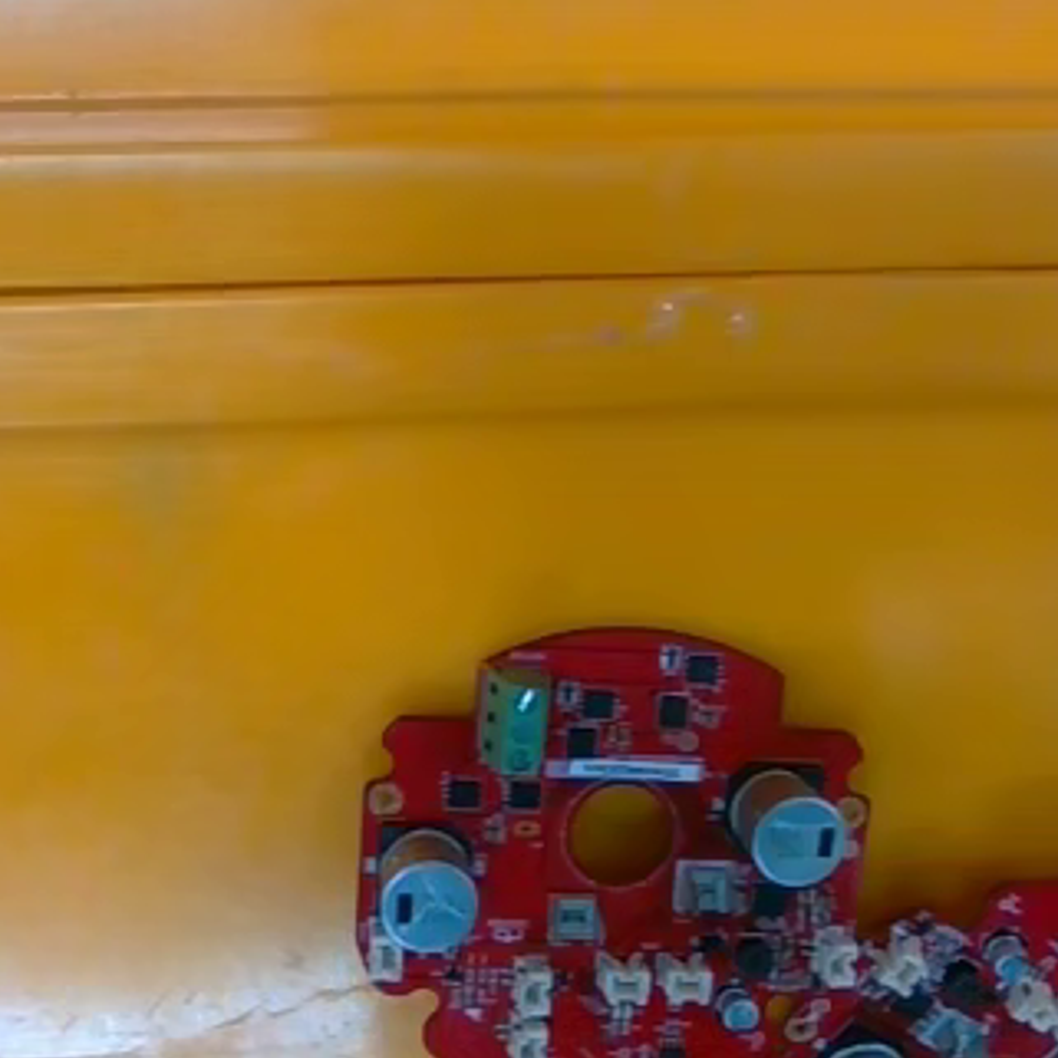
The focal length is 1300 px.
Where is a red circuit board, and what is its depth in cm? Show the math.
Pixel: (687, 730)
Endpoints: (364, 855), (855, 884)
Apparent size = √((855 − 364)² + (884 − 855)²) = 492 px
Real size ≈ 9.0 cm
Depth = focal length × real size / apparent size = 1300 × 9.0 / 492 = 23.8 cm
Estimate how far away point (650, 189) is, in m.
0.14
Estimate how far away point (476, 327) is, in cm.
14.6
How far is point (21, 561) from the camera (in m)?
0.22
